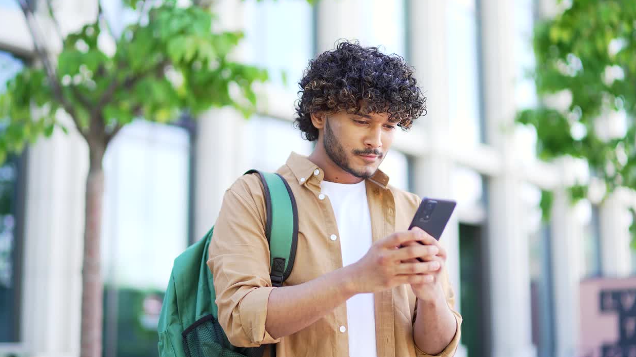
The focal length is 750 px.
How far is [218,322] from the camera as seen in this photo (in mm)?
2196

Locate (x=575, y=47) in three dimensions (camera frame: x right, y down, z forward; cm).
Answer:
(256, -130, 743)

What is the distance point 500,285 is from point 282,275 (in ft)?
45.3

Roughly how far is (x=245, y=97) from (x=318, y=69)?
8.31 ft

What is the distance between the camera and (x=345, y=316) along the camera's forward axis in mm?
2189

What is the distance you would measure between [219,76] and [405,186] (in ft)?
29.2

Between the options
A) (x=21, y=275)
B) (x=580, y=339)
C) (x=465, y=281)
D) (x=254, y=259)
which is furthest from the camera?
(x=465, y=281)

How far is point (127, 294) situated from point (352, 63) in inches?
256

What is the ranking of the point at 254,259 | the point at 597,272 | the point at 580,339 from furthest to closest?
the point at 597,272, the point at 580,339, the point at 254,259

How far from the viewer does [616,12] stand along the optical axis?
6340mm

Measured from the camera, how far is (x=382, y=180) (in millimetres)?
2404

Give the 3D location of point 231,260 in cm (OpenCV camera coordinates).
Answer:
(-24, 23, 204)

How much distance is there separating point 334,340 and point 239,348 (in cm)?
28

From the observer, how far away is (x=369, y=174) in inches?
89.7

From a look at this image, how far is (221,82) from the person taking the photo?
15.8 ft

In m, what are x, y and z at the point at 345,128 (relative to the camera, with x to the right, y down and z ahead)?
(0.08, -0.15, 2.26)

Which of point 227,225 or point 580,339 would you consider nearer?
point 227,225

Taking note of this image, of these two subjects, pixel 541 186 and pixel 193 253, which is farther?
pixel 541 186

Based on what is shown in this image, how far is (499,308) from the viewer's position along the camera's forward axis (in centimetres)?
1522

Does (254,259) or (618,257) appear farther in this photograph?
(618,257)

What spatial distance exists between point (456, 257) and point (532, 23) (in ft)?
22.5

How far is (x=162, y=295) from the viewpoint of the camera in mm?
8645

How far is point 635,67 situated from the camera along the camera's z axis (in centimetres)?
725
